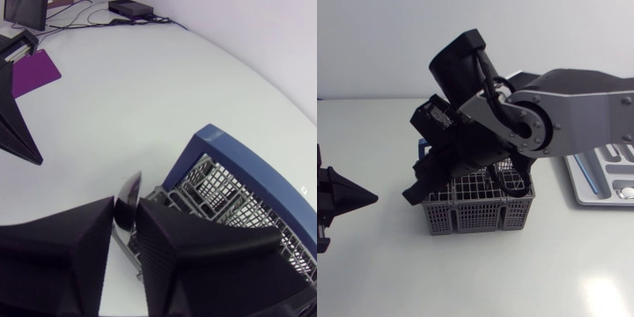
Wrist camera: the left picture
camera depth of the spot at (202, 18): 63.2cm
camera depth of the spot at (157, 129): 38.8cm
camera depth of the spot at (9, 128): 11.3cm
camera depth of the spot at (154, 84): 46.6cm
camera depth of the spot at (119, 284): 23.3cm
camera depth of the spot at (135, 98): 43.3cm
